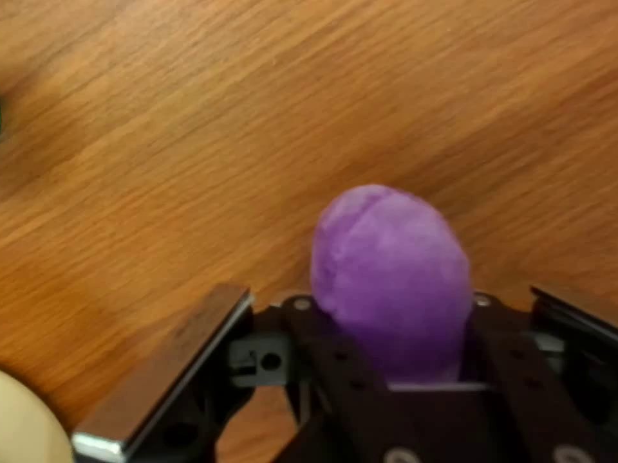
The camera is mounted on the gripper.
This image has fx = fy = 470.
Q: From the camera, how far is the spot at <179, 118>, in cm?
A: Approximately 17.7 cm.
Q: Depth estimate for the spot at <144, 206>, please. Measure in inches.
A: Approximately 7.4 in.
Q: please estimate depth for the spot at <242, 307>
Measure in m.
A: Approximately 0.128 m.
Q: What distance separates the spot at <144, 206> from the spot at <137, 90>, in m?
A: Approximately 0.044 m.
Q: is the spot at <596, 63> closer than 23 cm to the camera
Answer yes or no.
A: Yes.
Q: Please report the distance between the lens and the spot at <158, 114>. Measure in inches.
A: Approximately 7.0 in.
